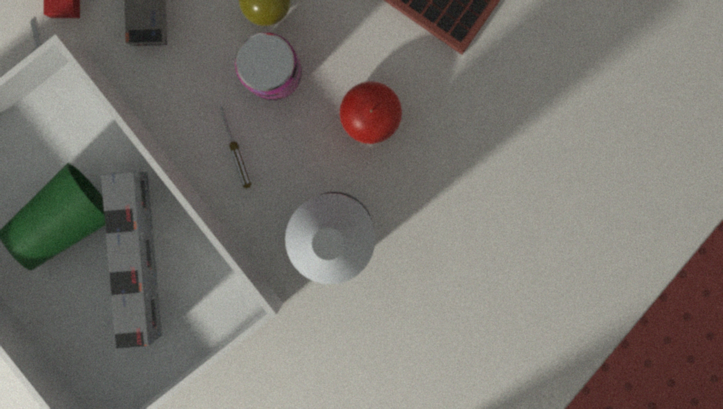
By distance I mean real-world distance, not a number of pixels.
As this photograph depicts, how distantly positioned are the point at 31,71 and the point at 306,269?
40.3cm

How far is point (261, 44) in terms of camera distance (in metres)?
1.315

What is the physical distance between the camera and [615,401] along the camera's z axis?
2.167m

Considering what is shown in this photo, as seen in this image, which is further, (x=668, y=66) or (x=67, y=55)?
(x=668, y=66)

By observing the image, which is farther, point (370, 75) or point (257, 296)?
point (370, 75)

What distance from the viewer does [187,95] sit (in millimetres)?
1448

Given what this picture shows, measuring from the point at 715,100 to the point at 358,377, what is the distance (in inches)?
20.68

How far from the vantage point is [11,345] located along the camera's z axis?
1366 millimetres

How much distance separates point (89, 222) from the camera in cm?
138.2

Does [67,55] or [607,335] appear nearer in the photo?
[67,55]

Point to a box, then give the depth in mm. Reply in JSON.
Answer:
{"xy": [131, 258], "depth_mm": 1360}

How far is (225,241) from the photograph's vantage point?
1.379 m

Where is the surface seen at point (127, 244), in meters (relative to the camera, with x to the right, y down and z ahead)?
(-0.255, 0.044, 1.360)

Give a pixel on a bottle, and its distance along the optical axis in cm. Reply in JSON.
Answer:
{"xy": [331, 238], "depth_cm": 114.1}

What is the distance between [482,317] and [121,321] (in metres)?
0.414

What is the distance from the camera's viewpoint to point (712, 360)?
216.5cm

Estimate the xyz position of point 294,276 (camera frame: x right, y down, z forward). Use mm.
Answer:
(-78, 84, 1453)

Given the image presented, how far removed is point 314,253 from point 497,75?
395mm

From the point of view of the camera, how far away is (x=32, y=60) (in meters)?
1.328
